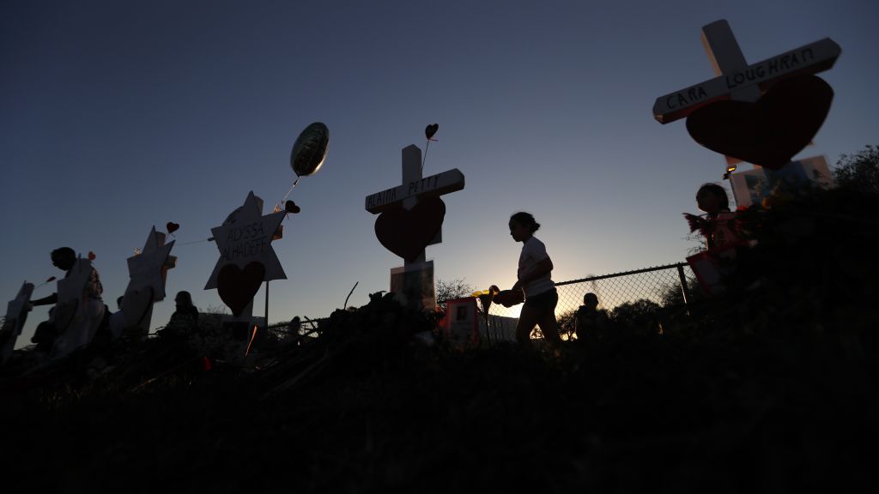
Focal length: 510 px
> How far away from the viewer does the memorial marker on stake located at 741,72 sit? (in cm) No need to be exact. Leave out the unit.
183
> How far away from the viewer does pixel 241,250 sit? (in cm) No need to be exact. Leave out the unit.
272
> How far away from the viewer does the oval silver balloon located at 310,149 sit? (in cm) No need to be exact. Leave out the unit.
380
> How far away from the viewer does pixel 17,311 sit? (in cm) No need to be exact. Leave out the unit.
336
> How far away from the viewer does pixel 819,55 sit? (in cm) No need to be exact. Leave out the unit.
171
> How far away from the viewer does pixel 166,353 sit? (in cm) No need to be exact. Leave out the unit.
193
